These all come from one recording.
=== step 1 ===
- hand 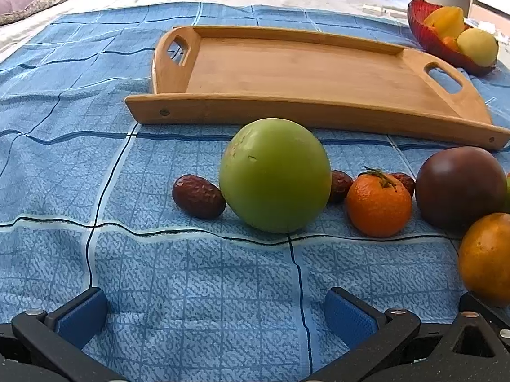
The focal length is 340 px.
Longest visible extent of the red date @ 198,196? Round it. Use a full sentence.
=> The estimate for the length of the red date @ 198,196 is 3 centimeters.
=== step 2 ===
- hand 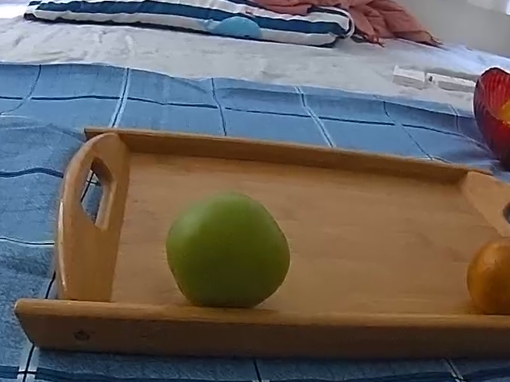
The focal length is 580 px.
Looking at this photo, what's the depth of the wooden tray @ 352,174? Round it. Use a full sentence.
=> From where the picture was taken, the wooden tray @ 352,174 is about 50 centimeters away.
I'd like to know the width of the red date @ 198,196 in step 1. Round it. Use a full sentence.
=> The real-world width of the red date @ 198,196 in step 1 is close to 2 centimeters.
